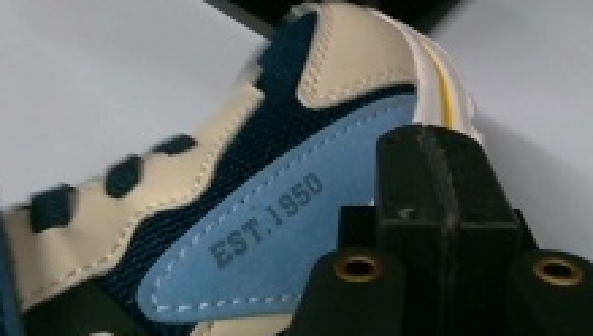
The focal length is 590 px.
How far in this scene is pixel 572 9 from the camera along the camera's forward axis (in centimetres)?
22.4

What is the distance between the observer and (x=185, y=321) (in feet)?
0.324

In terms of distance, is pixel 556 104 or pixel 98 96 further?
pixel 98 96

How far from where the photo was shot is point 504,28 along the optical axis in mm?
228

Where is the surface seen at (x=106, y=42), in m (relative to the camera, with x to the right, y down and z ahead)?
(-0.086, -0.058, 0.278)

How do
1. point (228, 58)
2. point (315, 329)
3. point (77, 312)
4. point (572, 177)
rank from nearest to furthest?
point (315, 329) < point (77, 312) < point (572, 177) < point (228, 58)

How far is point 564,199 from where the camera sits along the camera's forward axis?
0.185 meters

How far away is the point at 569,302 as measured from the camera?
0.205ft

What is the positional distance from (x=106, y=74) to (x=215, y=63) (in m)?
0.050

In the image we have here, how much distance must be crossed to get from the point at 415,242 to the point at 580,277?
0.020 m

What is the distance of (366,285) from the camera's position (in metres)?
0.067

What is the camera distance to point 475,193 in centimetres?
8.0

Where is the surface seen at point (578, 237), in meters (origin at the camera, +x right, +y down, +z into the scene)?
(0.089, 0.022, 0.178)

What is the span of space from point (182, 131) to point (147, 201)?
0.115m

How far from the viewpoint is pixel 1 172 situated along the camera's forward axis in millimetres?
250

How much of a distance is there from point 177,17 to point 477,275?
232 millimetres

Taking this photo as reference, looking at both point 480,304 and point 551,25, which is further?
point 551,25
